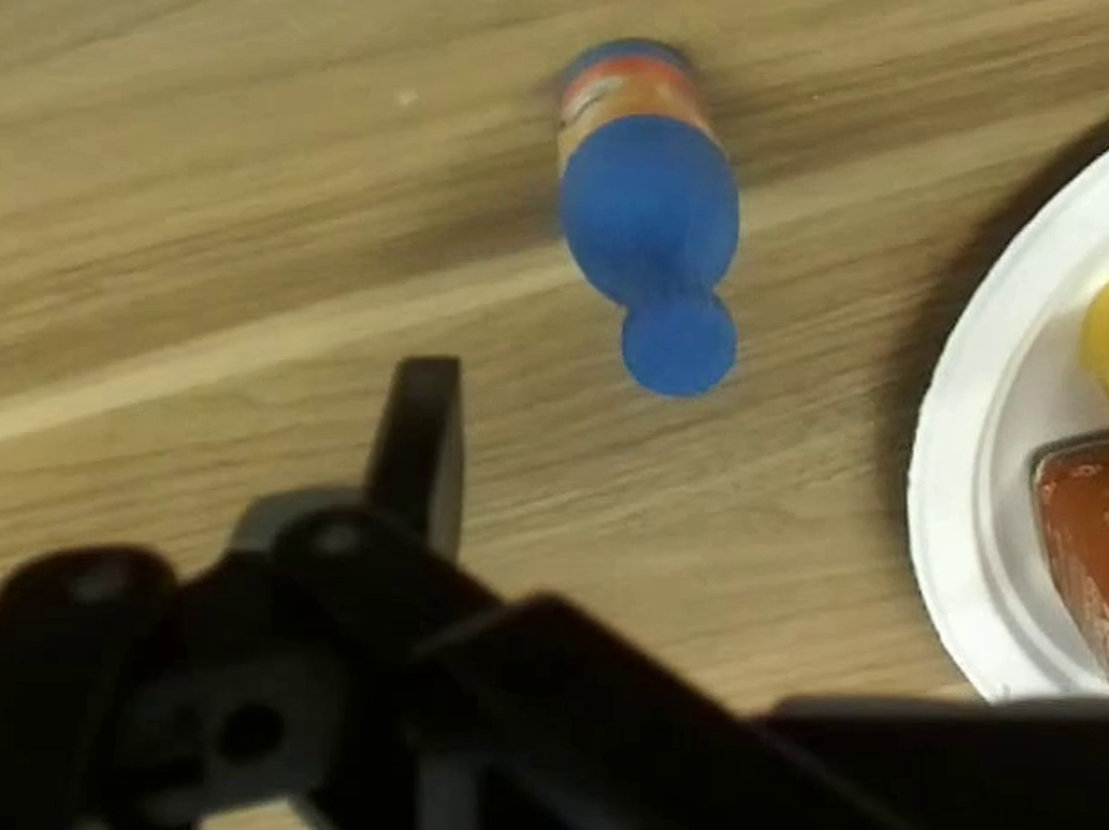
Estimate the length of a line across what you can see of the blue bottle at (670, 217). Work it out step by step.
Real size ≈ 3.1 cm
Edge pixels: (561, 217), (737, 217)
Size in pixels = 737 - 561 = 176 px
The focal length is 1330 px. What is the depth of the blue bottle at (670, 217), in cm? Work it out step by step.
Depth = focal length × real size / size in pixels = 1330 × 3.1 / 176 = 23.4 cm
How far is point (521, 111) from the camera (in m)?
0.297
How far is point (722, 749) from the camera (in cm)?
8.3
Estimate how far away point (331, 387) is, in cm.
32.5
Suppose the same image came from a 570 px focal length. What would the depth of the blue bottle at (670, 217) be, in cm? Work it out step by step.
Depth = focal length × real size / size in pixels = 570 × 3.1 / 176 = 10.0 cm
